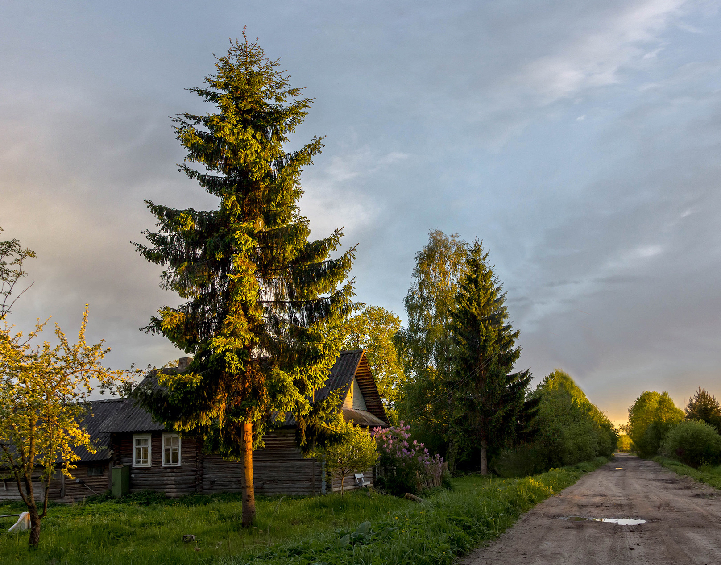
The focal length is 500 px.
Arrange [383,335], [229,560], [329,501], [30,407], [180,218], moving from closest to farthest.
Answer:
[229,560], [30,407], [180,218], [329,501], [383,335]

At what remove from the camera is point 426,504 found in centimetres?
1155

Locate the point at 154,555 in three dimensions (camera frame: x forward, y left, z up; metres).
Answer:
(8.99, 3.68, -4.89)

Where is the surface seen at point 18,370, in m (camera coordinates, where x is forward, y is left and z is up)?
(10.57, 7.05, -1.83)

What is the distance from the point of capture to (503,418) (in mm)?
31237

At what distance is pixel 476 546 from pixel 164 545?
6.56 m

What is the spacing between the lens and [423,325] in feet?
121

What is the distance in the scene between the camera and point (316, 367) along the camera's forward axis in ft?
44.2

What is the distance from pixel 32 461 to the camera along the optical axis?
35.2 feet

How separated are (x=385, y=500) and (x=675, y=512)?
326 inches

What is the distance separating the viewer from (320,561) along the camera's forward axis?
6.47 m

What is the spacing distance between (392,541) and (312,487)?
14209mm

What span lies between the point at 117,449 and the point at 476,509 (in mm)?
20225

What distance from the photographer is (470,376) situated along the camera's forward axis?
1267 inches

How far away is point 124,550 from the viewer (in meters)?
10.2

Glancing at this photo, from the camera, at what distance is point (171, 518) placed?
14.8 m

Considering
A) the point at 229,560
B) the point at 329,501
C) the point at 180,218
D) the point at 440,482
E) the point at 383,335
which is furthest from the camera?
the point at 383,335

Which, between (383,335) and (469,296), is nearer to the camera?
(469,296)

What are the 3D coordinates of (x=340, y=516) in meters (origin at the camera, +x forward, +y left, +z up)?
(14.09, 0.56, -6.61)

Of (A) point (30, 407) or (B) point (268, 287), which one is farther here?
(B) point (268, 287)

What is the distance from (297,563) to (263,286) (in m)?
8.76

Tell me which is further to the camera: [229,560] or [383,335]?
[383,335]

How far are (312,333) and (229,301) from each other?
2423 mm
